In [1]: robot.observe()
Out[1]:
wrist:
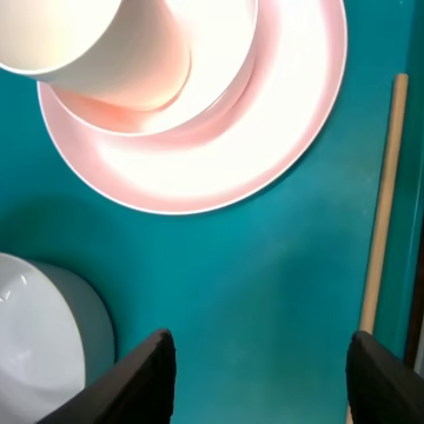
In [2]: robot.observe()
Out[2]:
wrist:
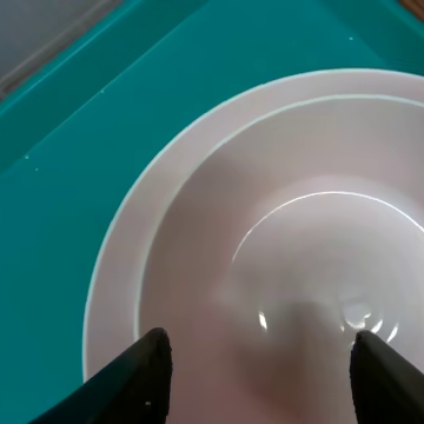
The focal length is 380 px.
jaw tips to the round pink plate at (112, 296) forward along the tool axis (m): 0.037
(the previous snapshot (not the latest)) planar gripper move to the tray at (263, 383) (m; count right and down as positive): (0.002, 0.110)
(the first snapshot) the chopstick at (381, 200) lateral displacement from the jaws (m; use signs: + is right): 0.066
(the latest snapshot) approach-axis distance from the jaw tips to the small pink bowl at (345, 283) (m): 0.050
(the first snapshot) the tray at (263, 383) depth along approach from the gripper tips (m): 0.086
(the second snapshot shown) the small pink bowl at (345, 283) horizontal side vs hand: right
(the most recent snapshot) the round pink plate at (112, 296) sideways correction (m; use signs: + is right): -0.052
